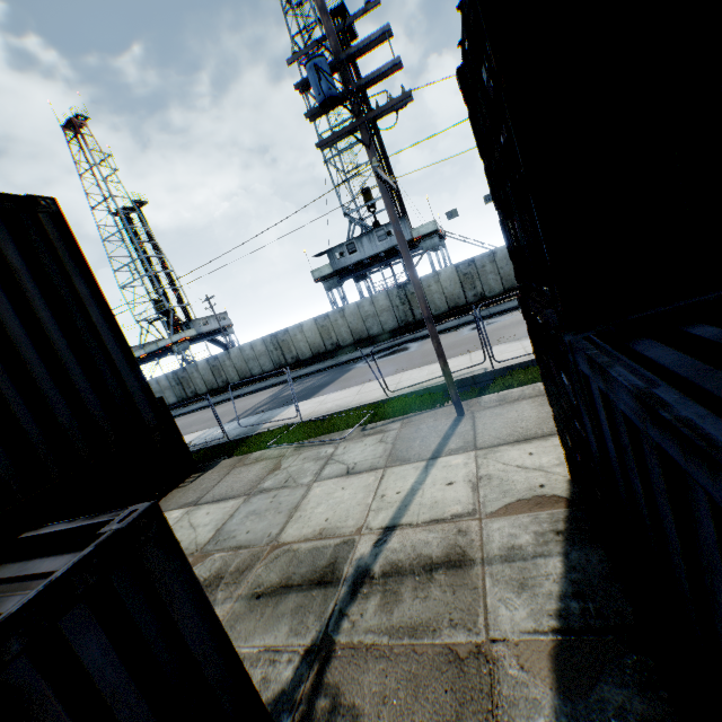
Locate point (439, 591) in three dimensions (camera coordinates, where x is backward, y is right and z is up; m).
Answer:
(-4.60, 1.00, -2.94)

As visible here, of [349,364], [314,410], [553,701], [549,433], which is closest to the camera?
[553,701]

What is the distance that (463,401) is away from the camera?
10.7 meters

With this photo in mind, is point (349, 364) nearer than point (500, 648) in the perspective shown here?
No

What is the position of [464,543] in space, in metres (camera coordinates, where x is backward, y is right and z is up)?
(-5.22, 1.49, -2.63)

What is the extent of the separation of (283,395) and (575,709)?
20.0 meters

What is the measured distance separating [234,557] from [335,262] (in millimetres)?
25631

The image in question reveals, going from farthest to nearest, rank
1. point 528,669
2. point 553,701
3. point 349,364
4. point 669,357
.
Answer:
point 349,364
point 528,669
point 553,701
point 669,357

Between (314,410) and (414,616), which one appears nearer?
(414,616)

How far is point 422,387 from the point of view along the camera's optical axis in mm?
12812

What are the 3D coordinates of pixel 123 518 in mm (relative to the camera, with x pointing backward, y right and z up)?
(-2473, -1627, -1078)

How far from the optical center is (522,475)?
20.3 ft

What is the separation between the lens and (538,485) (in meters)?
5.80

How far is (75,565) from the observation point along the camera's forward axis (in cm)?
205

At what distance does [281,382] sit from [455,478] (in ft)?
69.5

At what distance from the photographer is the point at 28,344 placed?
3.42 metres

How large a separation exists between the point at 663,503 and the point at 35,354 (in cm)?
490

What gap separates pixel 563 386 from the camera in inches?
151

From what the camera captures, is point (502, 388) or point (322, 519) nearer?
point (322, 519)

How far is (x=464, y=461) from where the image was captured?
725 cm

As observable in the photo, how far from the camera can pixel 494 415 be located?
8.69 meters

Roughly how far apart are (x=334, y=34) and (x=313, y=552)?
34.3ft

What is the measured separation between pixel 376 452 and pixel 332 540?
9.87 ft
